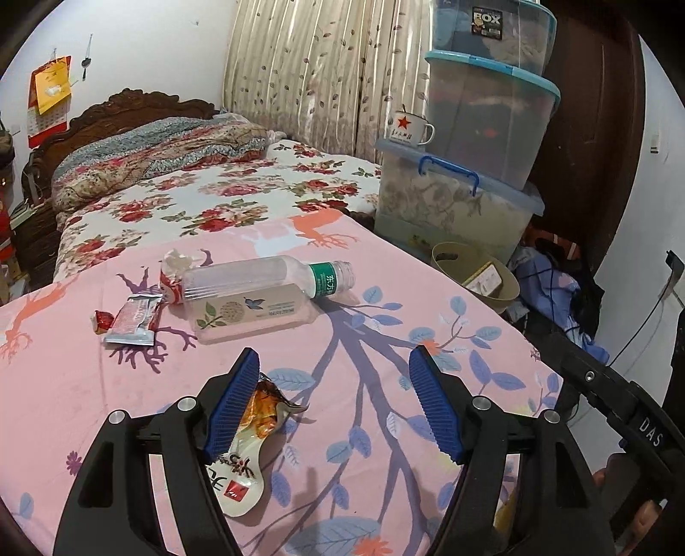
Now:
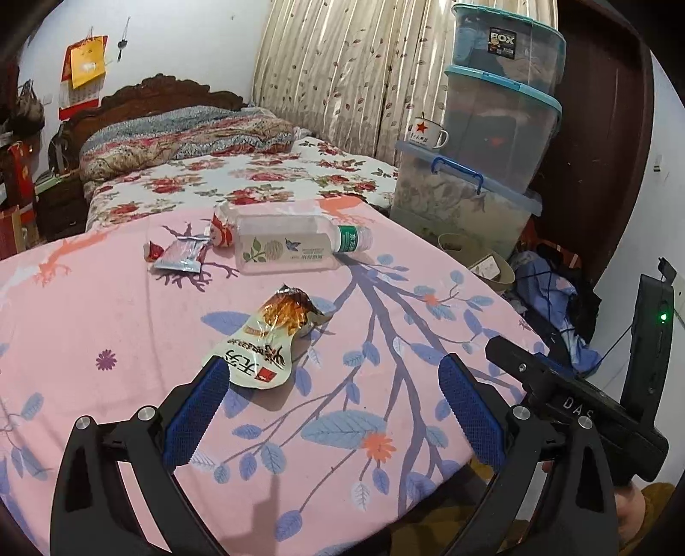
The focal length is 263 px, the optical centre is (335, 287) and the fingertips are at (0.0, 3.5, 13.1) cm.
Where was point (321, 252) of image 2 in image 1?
[292, 305]
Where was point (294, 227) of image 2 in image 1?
[256, 275]
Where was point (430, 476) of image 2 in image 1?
out of view
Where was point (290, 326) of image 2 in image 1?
[257, 424]
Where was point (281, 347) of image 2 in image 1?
[248, 458]
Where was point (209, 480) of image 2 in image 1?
out of view
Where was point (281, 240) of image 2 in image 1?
[240, 300]
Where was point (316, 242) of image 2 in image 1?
[284, 295]
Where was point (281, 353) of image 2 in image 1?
[249, 466]
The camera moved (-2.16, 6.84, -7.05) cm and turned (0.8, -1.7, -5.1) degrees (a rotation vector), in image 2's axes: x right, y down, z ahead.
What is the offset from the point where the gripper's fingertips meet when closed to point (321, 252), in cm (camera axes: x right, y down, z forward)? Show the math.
Same point in image 1: (292, 305)
Lens distortion: small
With the camera's turn undone = (292, 305) rotated by (-0.8, 1.7, 5.1) degrees = (298, 305)
Shift in y = 305 − 252 = 53 px
Pixels from centre = 305 − 287 = 18 px
Depth = (focal length × move down − pixels from centre × move ahead) ÷ shift = (263 × 6.84 − 18 × (-7.05)) ÷ 53 = (1798.92 − (-126.9)) ÷ 53 = 1925.82 ÷ 53 = 36.3 cm
Right of the camera = (x − centre x) × depth ÷ focal length = (321 − 335) × 36.3 ÷ 263 = -1.9 cm
Down from the camera = (y − centre y) × depth ÷ focal length = (252 − 287) × 36.3 ÷ 263 = -4.8 cm
From the fingertips = (right, down, depth) − fingertips = (-1.9, -4.8, 36.3) − (0.0, 3.5, 13.1) = (-1.9, -8.3, 23.2) cm
Is that point where the fingertips would close? no
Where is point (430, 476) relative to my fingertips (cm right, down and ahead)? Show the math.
Same point in image 1: out of view, so can't triangulate
Estimated depth ≈ 16.5 cm
Right of the camera ≈ 7.8 cm
Down from the camera ≈ 15.6 cm
From the fingertips = (right, down, depth) − fingertips = (7.8, 15.6, 16.5) − (0.0, 3.5, 13.1) = (7.8, 12.1, 3.4) cm
Is that point where the fingertips would close? no
